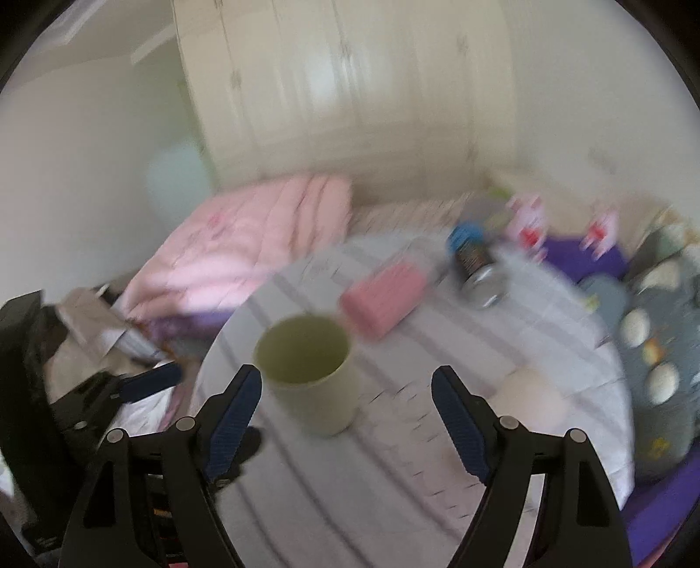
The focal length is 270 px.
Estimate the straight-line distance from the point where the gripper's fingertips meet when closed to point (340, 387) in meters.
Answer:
0.073

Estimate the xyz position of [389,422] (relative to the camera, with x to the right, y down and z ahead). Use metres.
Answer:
(0.044, 0.119, 0.242)

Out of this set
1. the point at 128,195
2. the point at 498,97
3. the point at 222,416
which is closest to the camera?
the point at 222,416

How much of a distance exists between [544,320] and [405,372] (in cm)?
20.3

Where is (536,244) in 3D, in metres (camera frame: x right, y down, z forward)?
(0.501, -0.145, 0.567)

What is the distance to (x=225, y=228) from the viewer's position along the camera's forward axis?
43.37 inches

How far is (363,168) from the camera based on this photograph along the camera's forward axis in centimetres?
182.1

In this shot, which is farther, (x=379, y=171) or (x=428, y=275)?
(x=379, y=171)

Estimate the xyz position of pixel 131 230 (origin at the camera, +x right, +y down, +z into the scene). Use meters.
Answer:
(-2.287, -0.757, 2.169)

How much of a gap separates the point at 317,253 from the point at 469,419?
441mm

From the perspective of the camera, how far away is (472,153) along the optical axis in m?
1.625

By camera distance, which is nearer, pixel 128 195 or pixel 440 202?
pixel 440 202

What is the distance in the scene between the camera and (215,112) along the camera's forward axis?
5.046 ft

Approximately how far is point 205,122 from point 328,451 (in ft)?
7.639

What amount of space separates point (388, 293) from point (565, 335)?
24.1cm

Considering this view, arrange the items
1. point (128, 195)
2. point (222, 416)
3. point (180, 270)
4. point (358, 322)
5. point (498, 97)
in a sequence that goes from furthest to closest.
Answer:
point (128, 195)
point (498, 97)
point (180, 270)
point (358, 322)
point (222, 416)

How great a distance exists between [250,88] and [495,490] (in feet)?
7.282

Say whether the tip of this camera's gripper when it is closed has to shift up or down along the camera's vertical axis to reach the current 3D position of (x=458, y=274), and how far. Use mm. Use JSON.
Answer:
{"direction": "up", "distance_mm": 71}

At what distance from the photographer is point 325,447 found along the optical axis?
23.3 centimetres

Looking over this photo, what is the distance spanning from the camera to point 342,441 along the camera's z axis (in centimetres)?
23.4

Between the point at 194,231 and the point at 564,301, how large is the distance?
142.9cm

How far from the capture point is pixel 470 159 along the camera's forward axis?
166.0 centimetres

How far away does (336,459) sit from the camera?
0.726 ft

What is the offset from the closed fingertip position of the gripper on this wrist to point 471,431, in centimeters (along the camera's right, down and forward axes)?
(3.9, 0.4, -5.9)

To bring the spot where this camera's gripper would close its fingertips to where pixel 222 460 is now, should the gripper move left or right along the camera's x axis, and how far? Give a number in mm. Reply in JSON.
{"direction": "left", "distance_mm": 41}

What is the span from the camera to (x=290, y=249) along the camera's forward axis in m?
0.915

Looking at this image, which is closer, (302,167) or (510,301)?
(510,301)
